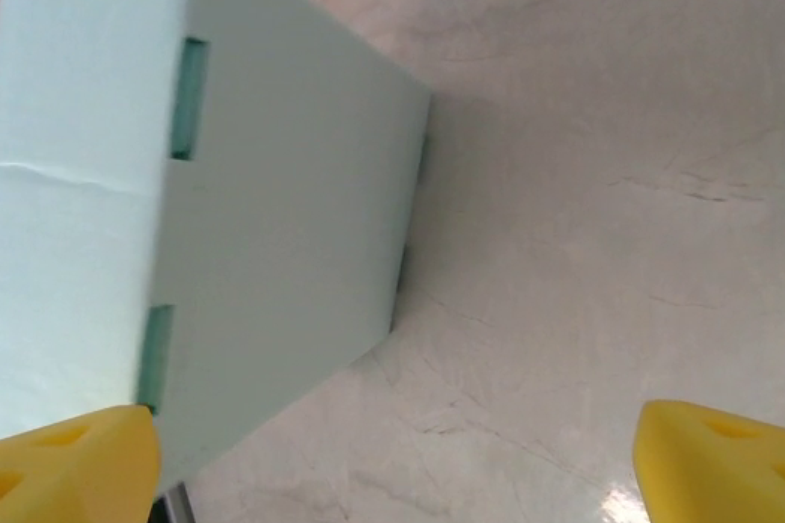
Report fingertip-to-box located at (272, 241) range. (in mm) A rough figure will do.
66 mm
